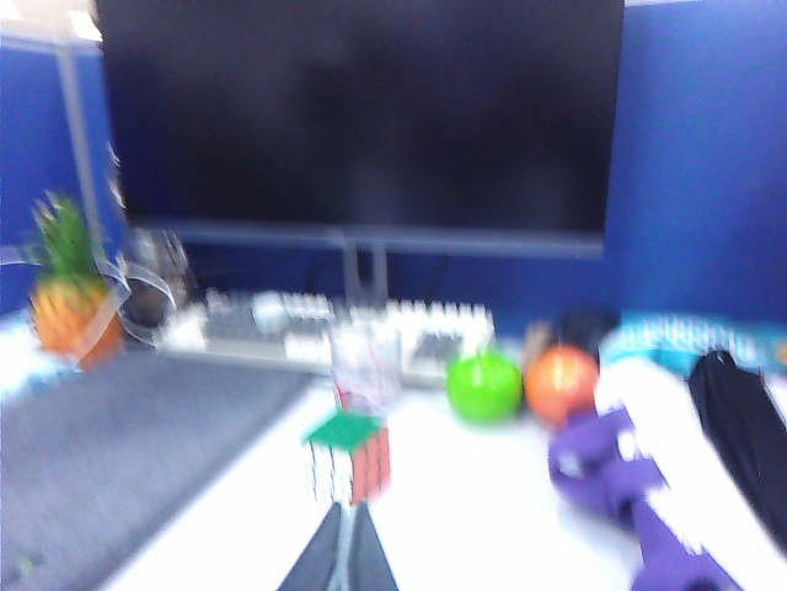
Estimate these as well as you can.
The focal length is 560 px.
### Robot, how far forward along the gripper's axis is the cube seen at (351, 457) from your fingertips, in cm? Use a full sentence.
Looking down the gripper's axis, the fingertips are behind the cube seen at (351, 457) by 24.0 centimetres.

